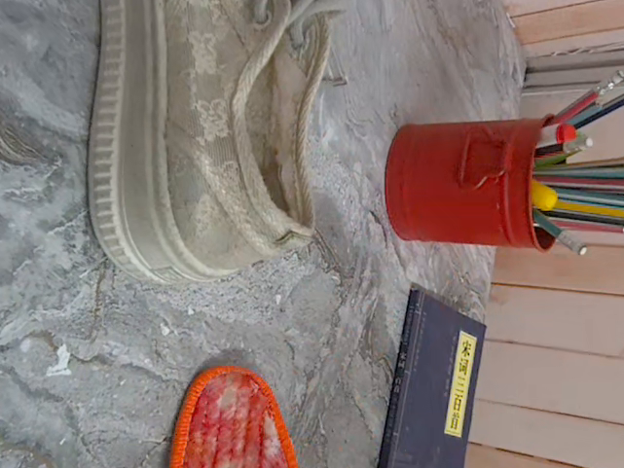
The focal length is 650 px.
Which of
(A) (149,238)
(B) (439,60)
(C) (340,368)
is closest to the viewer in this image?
(A) (149,238)

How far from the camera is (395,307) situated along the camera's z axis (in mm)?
536

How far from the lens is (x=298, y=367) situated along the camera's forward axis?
16.83 inches

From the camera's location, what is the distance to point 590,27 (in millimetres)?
759

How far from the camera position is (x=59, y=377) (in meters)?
0.282

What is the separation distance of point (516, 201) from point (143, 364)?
0.271 m

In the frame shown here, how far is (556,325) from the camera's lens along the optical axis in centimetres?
74.8

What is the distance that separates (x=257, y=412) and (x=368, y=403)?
0.497 feet

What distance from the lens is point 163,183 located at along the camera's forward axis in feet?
0.883

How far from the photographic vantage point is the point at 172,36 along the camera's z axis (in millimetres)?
265

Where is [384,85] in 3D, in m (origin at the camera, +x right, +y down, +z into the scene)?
(0.055, -0.103, 0.499)

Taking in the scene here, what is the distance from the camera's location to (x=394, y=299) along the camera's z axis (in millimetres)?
531

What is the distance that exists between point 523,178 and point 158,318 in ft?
0.856

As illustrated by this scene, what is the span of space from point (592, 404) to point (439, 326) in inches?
10.03

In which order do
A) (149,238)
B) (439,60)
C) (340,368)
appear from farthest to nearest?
(439,60) → (340,368) → (149,238)

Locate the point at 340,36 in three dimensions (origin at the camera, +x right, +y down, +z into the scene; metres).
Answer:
(0.019, -0.124, 0.449)

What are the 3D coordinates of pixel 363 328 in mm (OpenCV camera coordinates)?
(39, 69, 493)

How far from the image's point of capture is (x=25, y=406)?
269 millimetres

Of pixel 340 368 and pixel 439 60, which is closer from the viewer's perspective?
pixel 340 368

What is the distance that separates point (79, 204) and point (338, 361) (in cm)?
23.7

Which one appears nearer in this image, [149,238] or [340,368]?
[149,238]

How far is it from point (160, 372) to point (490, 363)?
53.9cm
